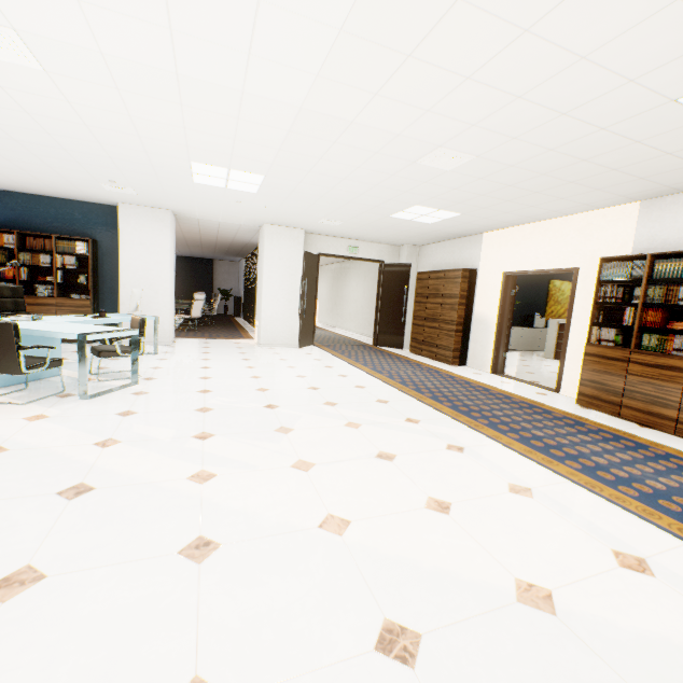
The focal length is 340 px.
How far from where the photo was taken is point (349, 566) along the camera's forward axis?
5.75 feet

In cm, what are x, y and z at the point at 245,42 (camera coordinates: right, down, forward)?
(-65, -201, 233)

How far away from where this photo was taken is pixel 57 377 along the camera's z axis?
4.73m

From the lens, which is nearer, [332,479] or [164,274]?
[332,479]

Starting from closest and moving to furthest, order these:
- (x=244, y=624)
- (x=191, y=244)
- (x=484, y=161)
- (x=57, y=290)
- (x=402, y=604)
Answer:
(x=244, y=624) → (x=402, y=604) → (x=484, y=161) → (x=57, y=290) → (x=191, y=244)

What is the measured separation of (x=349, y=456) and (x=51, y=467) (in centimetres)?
221

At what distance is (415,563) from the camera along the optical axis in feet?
5.90

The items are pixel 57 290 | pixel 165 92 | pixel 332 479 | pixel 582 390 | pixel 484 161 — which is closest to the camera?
pixel 332 479

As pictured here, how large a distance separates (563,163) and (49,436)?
5.76m

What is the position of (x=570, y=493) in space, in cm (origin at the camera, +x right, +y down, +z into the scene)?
(174, 116, 261)

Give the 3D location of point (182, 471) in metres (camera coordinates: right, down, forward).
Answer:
(-1.17, 0.96, 2.55)

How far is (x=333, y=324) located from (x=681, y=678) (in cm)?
1552

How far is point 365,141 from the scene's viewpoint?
3648mm

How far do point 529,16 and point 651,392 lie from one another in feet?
14.6

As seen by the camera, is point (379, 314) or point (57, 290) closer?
point (57, 290)

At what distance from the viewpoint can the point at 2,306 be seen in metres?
5.66

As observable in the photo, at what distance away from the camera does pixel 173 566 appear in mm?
1676

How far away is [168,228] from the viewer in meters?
7.65

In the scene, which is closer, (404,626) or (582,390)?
(404,626)

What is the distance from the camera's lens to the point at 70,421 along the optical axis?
3293 millimetres

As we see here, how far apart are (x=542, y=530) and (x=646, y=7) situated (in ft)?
9.87

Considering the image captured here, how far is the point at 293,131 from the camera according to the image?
3.55 meters

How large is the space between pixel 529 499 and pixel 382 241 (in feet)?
26.9
